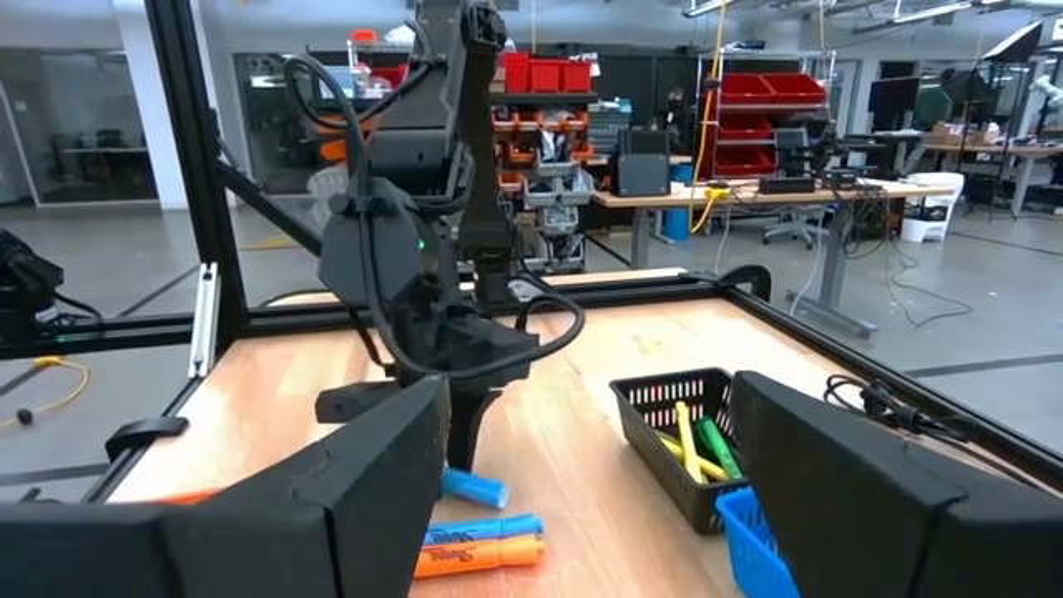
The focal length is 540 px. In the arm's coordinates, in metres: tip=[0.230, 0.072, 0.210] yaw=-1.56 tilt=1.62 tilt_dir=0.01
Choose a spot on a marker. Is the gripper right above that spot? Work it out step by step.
Marker: at (444, 558)
Where the gripper would land: below the picture
Error right in the picture ≈ -0.082 m
Error up in the picture ≈ 0.178 m
Picture right, in the arm's axes = (cos(yaw), sin(yaw)) = (cos(-1.56), sin(-1.56)) = (0.011, -1.000)
Picture up, in the arm's axes = (-sin(yaw), cos(yaw)) = (1.000, 0.011)
Move = error right × picture right + error up × picture up = -0.082 × (0.011, -1.000) + 0.178 × (1.000, 0.011) = (0.177, 0.084) m
Goal = tip + move = (0.230, 0.072) + (0.177, 0.084) = (0.407, 0.156) m
Distance to move = √(0.177² + 0.084²) = 0.196 m
Lined up (within 0.02 m)? 0.196 ≥ 0.02, so no
